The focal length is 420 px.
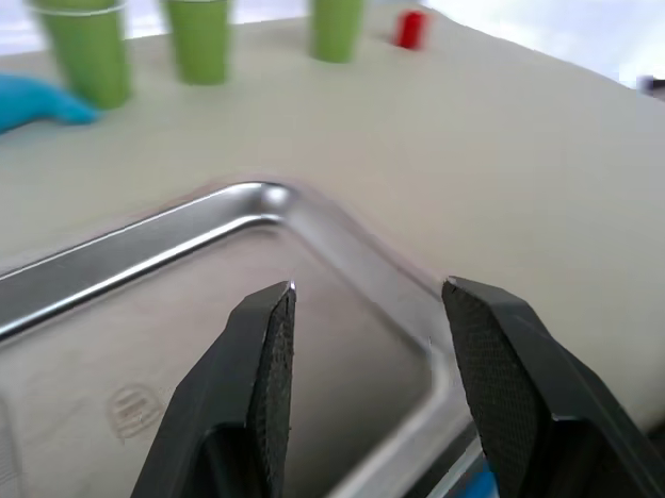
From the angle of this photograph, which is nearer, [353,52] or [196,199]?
[196,199]

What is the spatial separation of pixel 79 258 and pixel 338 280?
0.485 feet

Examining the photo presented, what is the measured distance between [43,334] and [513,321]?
23.7 cm

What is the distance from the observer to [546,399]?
0.193 feet

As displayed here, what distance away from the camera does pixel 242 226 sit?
0.286m

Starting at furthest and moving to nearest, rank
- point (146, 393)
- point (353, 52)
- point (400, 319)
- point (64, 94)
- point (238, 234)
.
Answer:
point (353, 52) > point (64, 94) > point (238, 234) > point (400, 319) > point (146, 393)

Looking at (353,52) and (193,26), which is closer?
(193,26)

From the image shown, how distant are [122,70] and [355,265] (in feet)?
0.978

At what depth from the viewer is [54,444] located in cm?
18.1

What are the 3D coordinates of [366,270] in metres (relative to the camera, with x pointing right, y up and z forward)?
(0.021, -0.014, 0.259)

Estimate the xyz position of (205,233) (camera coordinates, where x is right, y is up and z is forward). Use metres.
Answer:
(-0.083, 0.010, 0.272)

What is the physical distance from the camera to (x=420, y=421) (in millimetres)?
197

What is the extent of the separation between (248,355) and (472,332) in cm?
4.6

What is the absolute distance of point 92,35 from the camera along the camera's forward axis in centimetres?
34.3

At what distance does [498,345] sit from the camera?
0.072 metres

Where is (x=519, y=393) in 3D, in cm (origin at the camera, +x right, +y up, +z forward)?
(2.9, -2.2, 6.5)

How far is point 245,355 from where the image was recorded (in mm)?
67

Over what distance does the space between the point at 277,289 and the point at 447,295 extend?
42mm

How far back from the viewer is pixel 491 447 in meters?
0.076

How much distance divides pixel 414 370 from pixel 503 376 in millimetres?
156

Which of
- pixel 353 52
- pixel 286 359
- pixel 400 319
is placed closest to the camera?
pixel 286 359

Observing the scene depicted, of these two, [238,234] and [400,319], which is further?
[238,234]

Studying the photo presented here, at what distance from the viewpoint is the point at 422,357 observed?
0.223 meters
